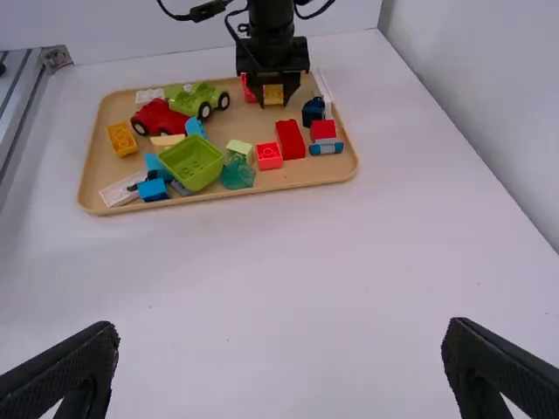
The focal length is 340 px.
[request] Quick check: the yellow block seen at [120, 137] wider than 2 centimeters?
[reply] yes
